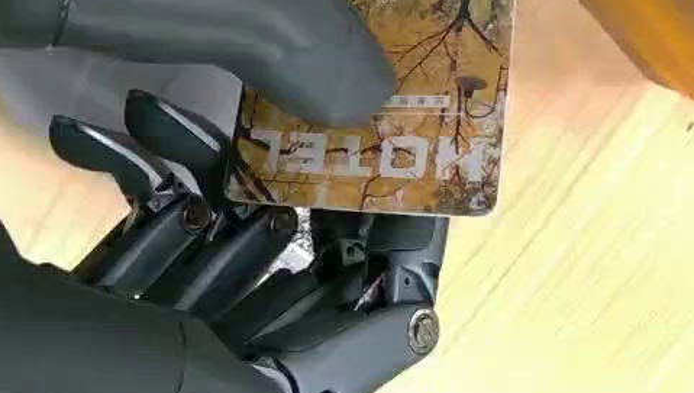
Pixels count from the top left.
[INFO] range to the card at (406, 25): 12.5 centimetres.
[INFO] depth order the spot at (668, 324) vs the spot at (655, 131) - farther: The spot at (668, 324).
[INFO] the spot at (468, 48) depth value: 12.0 centimetres.
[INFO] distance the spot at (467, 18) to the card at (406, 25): 1.2 centimetres.
